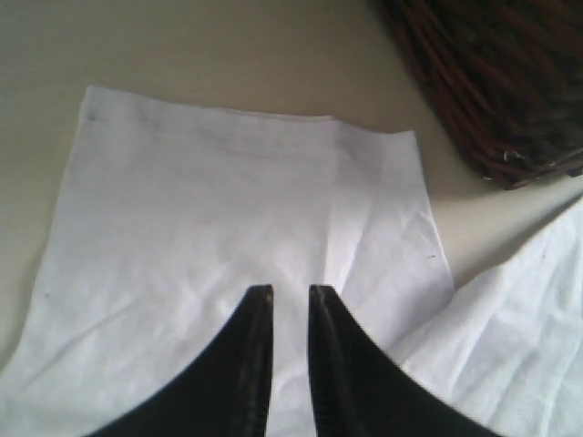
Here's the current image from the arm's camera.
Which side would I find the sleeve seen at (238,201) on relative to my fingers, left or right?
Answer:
left
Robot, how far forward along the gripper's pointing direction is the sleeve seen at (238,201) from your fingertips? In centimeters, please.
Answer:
approx. 10.1 cm
